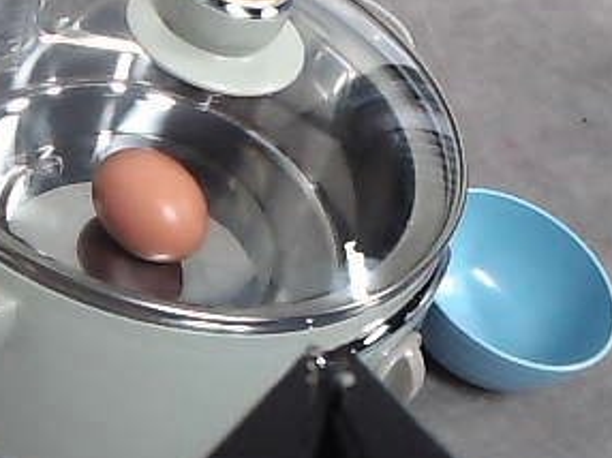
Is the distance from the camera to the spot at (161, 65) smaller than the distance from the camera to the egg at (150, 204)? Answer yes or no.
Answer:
Yes
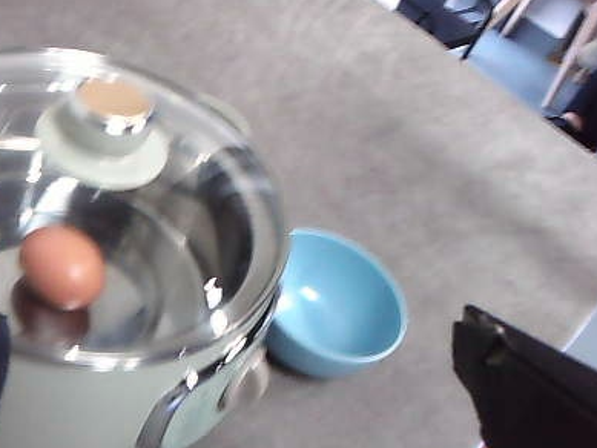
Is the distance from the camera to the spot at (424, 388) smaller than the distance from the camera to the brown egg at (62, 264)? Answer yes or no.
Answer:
No
